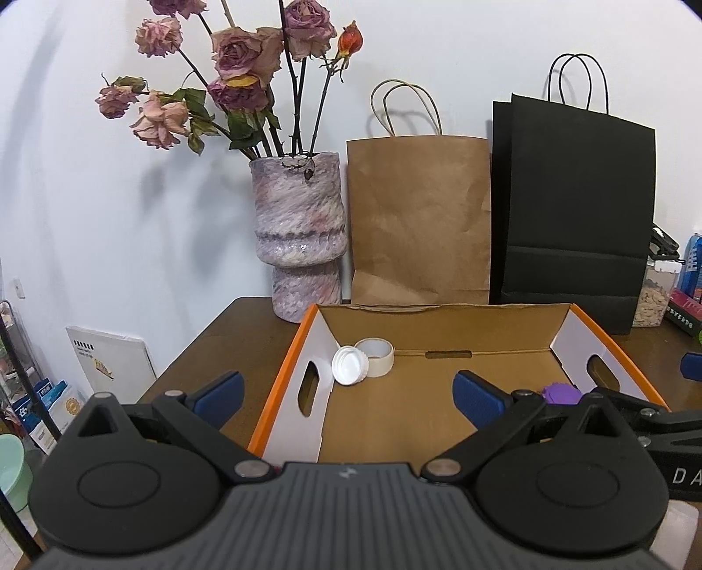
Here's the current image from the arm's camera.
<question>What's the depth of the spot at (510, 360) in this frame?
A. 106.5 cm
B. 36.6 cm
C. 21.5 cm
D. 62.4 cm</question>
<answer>B</answer>
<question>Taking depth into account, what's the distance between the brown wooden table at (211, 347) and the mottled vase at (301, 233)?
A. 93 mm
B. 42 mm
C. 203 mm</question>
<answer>C</answer>
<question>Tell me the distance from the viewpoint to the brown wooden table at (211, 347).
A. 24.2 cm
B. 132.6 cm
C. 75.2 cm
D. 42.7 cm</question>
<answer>D</answer>
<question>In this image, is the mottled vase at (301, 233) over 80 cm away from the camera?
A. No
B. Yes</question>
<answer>A</answer>
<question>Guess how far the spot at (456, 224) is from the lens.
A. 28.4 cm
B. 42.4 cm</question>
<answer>B</answer>
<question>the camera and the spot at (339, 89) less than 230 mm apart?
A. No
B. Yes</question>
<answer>A</answer>
